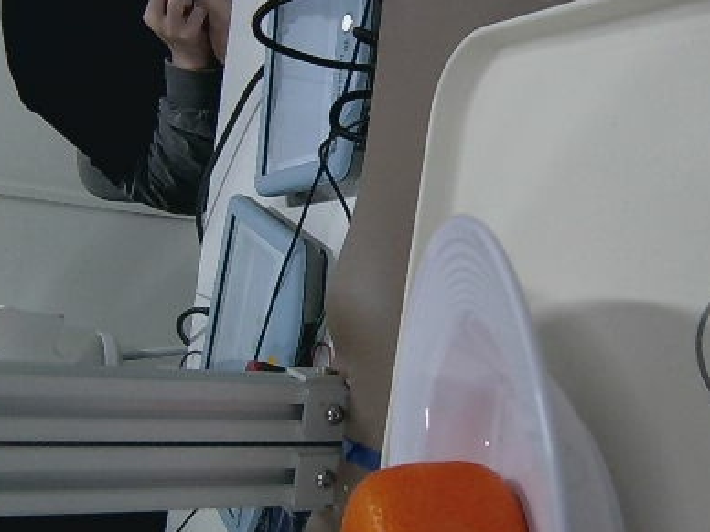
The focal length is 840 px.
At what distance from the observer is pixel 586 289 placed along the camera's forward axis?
27.9 cm

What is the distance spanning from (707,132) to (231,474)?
0.283 meters

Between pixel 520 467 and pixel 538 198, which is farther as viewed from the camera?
pixel 538 198

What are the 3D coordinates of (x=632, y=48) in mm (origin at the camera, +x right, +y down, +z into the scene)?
(91, -72, 271)

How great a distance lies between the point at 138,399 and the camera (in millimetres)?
403

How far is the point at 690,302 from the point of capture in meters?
0.238

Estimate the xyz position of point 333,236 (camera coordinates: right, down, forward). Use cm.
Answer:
(-1.4, -2.1, 60.6)

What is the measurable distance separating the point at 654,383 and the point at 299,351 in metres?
0.373

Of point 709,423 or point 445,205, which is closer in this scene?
point 709,423

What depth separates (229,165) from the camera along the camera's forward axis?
964 mm

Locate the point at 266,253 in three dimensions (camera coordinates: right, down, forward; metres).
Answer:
(-0.072, -0.011, 0.705)

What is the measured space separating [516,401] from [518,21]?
0.172 metres

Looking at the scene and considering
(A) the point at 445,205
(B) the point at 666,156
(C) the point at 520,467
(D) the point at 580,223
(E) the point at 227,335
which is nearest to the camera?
(C) the point at 520,467

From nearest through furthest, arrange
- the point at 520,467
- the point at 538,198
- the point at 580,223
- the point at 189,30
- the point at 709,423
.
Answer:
the point at 520,467 → the point at 709,423 → the point at 580,223 → the point at 538,198 → the point at 189,30

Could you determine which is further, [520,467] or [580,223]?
[580,223]

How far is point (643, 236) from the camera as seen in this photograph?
25.8 cm

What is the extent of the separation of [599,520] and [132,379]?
0.903ft

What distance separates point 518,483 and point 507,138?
0.165 metres

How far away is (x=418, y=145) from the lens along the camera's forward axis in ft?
1.311

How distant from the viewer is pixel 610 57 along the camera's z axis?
281 millimetres

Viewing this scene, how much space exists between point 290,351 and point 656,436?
0.387m

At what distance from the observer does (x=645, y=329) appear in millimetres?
253

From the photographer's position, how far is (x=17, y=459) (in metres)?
0.378
